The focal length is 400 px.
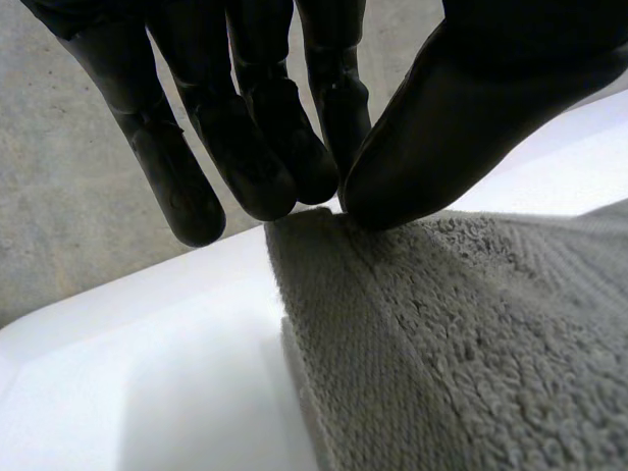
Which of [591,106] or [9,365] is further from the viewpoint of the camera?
[591,106]

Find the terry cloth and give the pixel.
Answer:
(479, 358)

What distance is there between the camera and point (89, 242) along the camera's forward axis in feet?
1.59

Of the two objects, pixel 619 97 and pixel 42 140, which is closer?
pixel 42 140

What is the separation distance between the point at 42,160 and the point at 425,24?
1.777 feet

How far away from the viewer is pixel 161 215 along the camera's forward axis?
508mm

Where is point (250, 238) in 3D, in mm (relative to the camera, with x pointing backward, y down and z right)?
(-511, 3, -81)

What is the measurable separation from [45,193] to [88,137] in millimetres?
80

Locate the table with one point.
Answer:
(174, 377)

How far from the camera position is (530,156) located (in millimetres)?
549

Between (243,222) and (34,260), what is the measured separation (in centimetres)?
24.9

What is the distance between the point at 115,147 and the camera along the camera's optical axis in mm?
473

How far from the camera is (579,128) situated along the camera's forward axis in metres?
0.61

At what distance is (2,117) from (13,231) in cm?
12.5

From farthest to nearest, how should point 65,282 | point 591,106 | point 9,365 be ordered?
point 591,106 → point 65,282 → point 9,365

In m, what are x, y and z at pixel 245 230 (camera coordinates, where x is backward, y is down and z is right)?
(-0.541, -0.006, -0.093)

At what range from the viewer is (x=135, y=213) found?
1.627 ft

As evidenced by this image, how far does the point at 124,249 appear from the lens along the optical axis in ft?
1.64

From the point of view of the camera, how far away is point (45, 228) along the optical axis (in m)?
0.46
